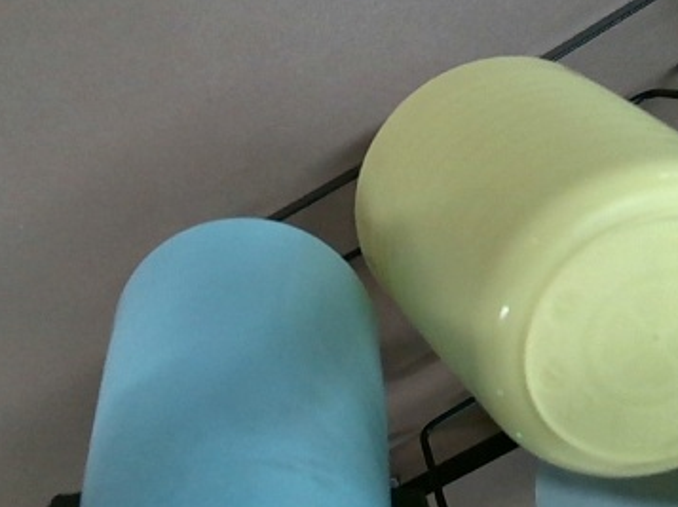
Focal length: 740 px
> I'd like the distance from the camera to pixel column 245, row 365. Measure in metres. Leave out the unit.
0.140
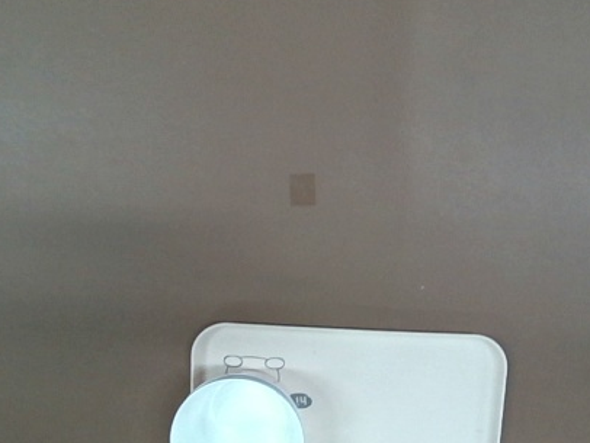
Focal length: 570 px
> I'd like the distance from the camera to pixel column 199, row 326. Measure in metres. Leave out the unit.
0.547
